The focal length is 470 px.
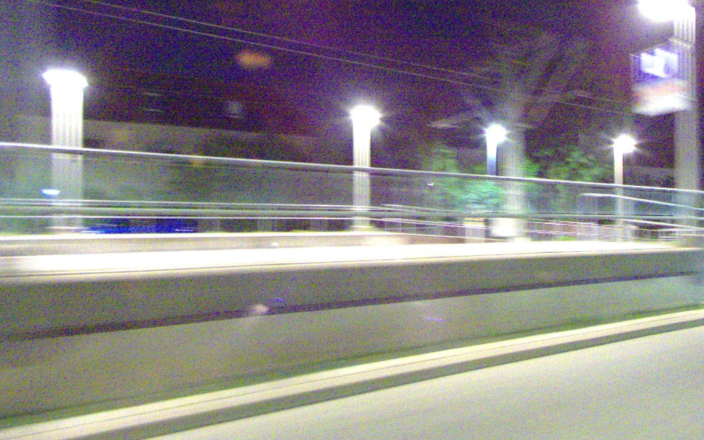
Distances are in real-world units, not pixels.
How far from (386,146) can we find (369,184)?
5.77 metres

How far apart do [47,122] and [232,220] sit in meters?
11.8

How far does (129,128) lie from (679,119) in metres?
25.4

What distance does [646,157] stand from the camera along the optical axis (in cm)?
4362

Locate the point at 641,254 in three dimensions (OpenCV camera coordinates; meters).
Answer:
(4.15, 0.48, 6.39)

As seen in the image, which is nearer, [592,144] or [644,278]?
[644,278]

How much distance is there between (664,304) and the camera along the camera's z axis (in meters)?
6.49

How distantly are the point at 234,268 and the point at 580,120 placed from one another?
27.2m

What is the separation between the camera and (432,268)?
4.81 m

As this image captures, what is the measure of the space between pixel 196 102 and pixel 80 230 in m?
18.6

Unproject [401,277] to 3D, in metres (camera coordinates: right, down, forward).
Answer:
(0.50, 0.55, 4.67)

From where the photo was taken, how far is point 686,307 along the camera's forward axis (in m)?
6.36

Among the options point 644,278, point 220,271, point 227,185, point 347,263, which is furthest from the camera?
point 227,185

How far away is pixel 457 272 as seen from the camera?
4979mm

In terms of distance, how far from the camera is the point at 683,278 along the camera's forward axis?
22.9 ft

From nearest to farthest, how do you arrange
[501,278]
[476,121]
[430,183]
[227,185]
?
1. [501,278]
2. [227,185]
3. [430,183]
4. [476,121]

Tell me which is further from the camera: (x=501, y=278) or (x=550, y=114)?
(x=550, y=114)

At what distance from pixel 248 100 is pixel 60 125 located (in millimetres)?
10156

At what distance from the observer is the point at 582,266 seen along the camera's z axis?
5.84m

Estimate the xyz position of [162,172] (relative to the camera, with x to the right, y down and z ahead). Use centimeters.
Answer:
(-1026, -254, 2650)

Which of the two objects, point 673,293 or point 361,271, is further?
point 673,293

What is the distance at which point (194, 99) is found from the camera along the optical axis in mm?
28884

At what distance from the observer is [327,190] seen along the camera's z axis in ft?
70.3
